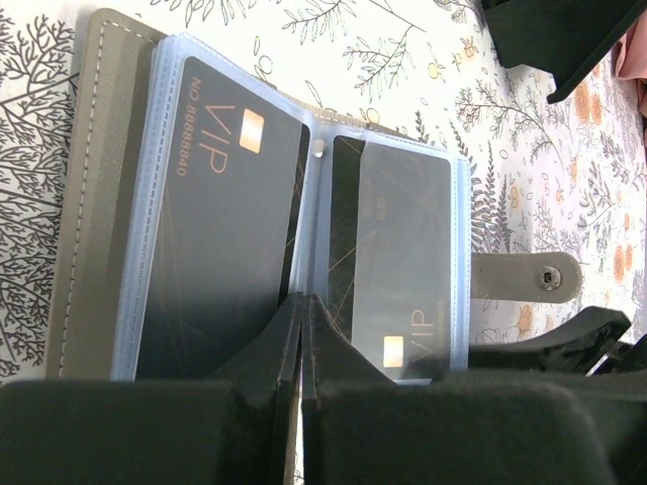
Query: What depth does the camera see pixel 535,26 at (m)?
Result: 0.242 meters
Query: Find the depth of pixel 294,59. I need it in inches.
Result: 6.1 inches
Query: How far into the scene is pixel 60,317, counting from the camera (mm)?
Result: 101 millimeters
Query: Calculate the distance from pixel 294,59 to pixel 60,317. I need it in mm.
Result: 112 millimeters
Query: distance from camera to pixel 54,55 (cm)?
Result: 10.2 centimeters
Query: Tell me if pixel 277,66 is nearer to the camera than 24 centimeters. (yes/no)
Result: yes
